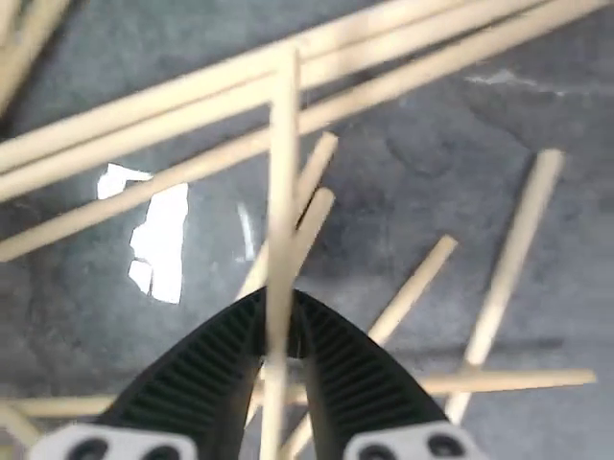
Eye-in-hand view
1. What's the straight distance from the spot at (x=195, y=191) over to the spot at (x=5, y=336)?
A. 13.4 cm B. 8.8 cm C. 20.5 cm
B.
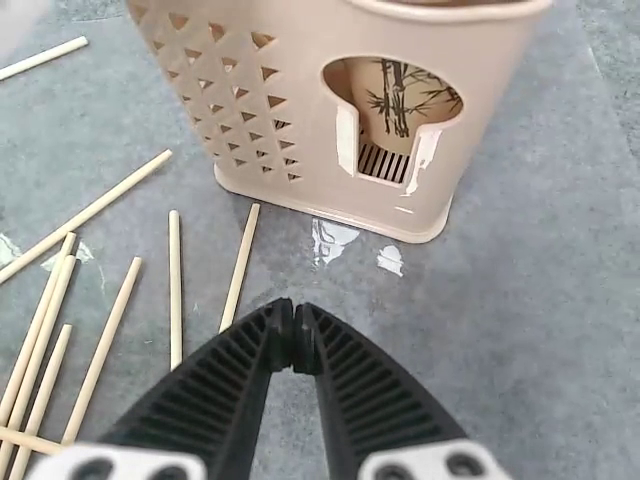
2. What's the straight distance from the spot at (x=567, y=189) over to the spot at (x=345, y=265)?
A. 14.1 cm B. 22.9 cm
A.
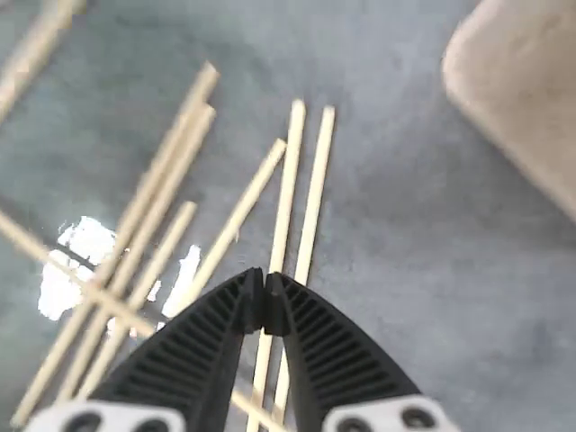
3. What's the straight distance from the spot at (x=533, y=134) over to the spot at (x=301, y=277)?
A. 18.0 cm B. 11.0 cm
B.
